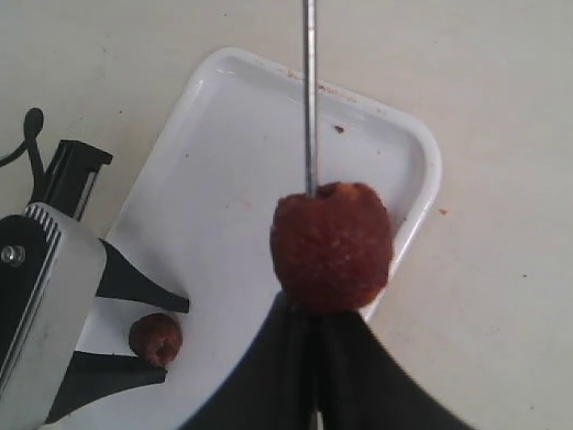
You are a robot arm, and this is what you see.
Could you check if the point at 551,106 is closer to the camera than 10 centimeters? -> no
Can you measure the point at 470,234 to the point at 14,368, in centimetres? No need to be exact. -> 18 centimeters
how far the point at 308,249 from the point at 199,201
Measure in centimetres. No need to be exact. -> 24 centimeters
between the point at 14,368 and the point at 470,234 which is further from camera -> the point at 470,234
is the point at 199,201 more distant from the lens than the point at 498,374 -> yes
